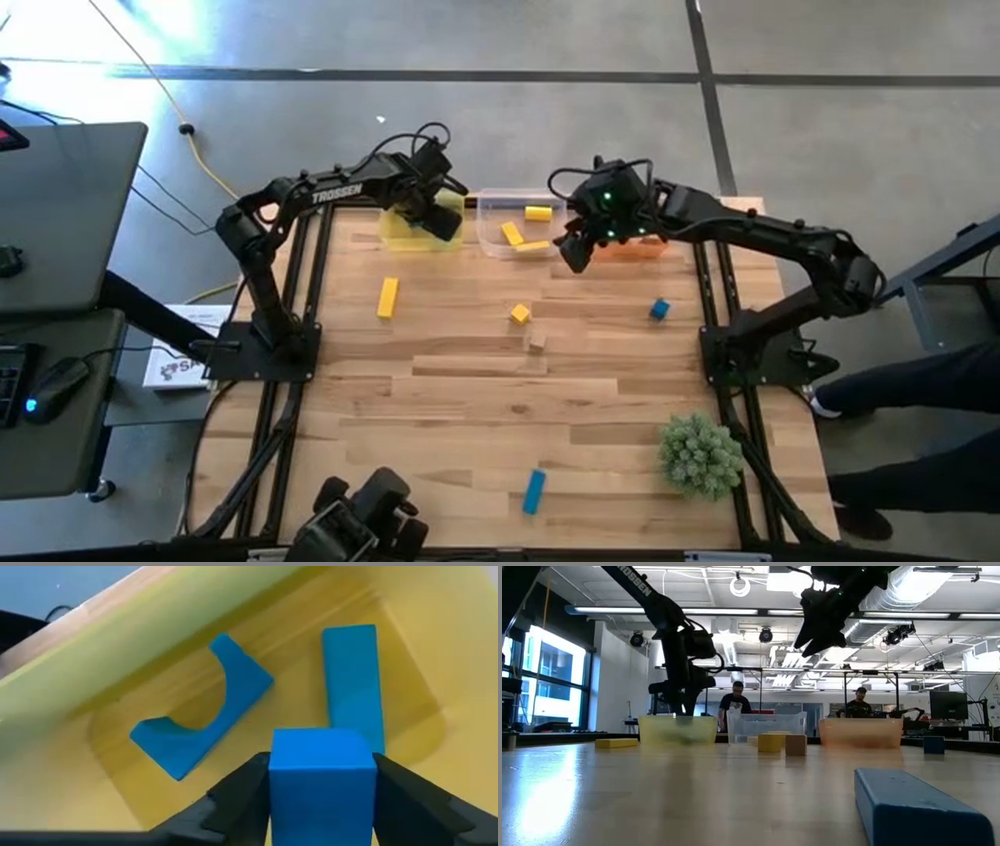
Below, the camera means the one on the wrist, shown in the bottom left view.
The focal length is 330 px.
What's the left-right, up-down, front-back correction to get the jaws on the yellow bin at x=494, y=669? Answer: Right: 6.3 centimetres, then up: 2.9 centimetres, then forward: 2.0 centimetres.
